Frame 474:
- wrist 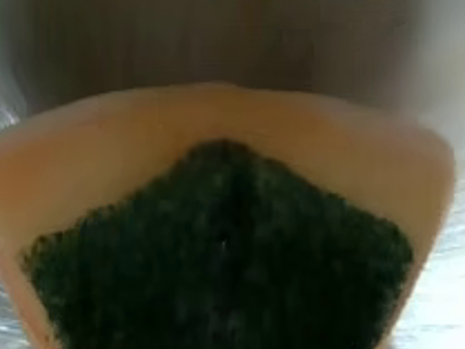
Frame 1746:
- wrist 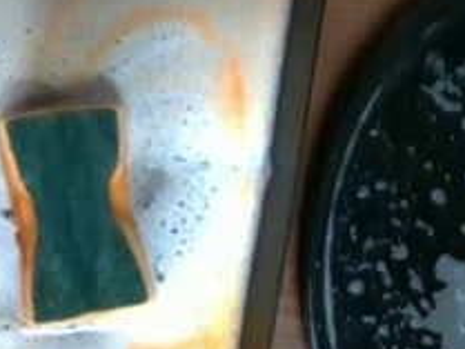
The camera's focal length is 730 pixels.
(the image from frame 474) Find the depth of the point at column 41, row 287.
Close to 0.082 m.

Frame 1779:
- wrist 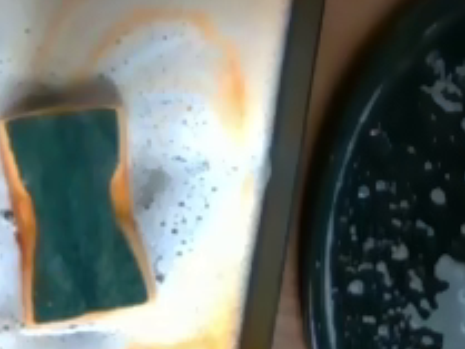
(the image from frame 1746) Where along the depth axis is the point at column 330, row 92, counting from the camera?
The camera is 0.365 m from the point at column 330, row 92.

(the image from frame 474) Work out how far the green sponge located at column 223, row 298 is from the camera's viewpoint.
Close to 0.083 m.

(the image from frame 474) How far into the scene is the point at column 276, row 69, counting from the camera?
Its depth is about 0.101 m.

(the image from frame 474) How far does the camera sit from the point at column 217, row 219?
Its depth is about 0.082 m.

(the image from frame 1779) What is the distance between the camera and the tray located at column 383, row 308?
0.365 m from the camera.

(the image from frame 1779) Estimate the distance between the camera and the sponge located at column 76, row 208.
About 0.301 m from the camera.

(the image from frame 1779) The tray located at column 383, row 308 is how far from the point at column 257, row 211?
About 0.083 m apart.

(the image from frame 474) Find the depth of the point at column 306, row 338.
Looks like 0.086 m.

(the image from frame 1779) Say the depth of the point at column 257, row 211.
Roughly 0.345 m from the viewpoint.

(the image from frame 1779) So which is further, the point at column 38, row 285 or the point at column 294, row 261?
It's the point at column 294, row 261.

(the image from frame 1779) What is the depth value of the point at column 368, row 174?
Looks like 0.365 m.

